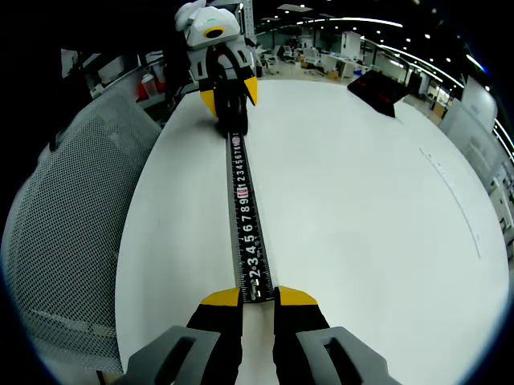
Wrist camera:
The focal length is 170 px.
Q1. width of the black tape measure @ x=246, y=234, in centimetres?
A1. 2.5

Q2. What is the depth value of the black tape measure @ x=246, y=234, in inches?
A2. 5.7

